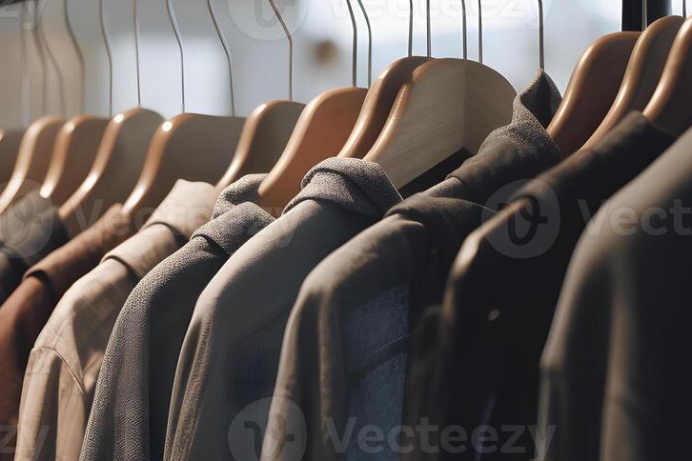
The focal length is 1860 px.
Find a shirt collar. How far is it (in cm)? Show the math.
Pixel: (166, 227)
Opposite edges: (125, 265), (211, 185)
Size in the image = √((211 - 125)² + (265 - 185)²) = 117 px
True size ≈ 10.0 cm
Depth = focal length · true size / size in the image = 1860 · 10.0 / 117 = 159.0 cm
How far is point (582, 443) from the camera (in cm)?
124.0
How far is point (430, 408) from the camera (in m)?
1.273
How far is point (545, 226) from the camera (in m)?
1.315
